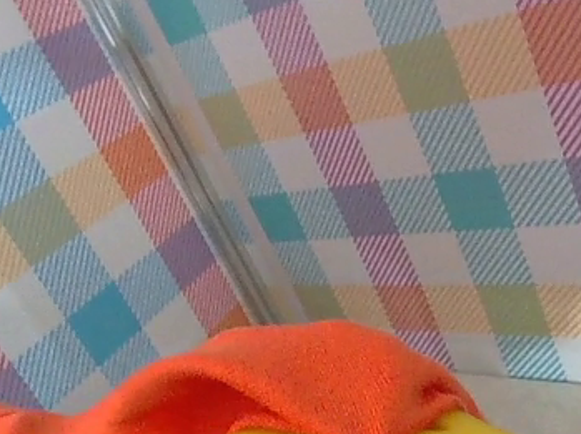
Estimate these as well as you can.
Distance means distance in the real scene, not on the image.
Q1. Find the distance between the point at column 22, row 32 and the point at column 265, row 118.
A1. The straight-line distance between the point at column 22, row 32 and the point at column 265, row 118 is 0.348 m.

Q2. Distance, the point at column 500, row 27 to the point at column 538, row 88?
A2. The point at column 538, row 88 lies at a distance from the point at column 500, row 27 of about 0.079 m.

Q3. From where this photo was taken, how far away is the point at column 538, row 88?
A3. The point at column 538, row 88 is at a depth of 0.681 m.

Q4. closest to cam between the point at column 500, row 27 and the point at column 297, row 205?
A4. Of the point at column 297, row 205 and the point at column 500, row 27, the one nearer the lens is the point at column 500, row 27.

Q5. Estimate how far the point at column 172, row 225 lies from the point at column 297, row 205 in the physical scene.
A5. From the point at column 297, row 205 to the point at column 172, row 225 it is 0.214 m.

